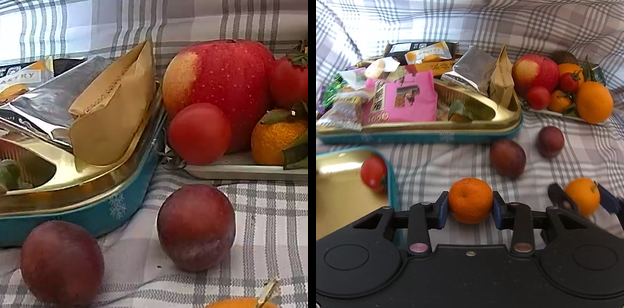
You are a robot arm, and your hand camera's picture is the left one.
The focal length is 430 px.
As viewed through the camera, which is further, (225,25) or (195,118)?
(225,25)

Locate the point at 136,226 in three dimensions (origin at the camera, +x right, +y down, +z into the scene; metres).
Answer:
(-0.009, 0.036, 0.221)

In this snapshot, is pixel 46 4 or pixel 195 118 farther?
pixel 46 4

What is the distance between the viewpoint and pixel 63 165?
0.225 meters

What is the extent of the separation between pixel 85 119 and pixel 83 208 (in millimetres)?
49

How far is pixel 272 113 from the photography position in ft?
0.837

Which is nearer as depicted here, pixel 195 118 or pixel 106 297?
pixel 106 297

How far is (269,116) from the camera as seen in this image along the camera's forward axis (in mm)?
251

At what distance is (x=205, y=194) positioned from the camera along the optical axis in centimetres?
18.8

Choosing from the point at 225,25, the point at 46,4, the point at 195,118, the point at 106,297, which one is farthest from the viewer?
the point at 46,4

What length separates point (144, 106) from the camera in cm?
27.2

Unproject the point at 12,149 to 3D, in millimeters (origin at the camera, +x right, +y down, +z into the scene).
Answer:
(-83, -5, 251)

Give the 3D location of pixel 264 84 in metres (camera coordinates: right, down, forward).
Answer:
(0.064, -0.042, 0.255)

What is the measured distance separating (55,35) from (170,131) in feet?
0.706

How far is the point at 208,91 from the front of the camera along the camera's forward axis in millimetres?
254

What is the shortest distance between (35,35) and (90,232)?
0.865 ft

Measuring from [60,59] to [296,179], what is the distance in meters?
0.250

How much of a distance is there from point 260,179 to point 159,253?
7.8cm

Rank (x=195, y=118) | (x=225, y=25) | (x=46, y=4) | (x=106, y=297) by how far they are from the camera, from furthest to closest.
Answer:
(x=46, y=4) → (x=225, y=25) → (x=195, y=118) → (x=106, y=297)

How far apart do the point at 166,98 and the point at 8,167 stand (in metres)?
0.104

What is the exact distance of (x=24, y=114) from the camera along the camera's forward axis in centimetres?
26.5

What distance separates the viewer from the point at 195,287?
182 mm

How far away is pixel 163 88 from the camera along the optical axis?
27.9cm
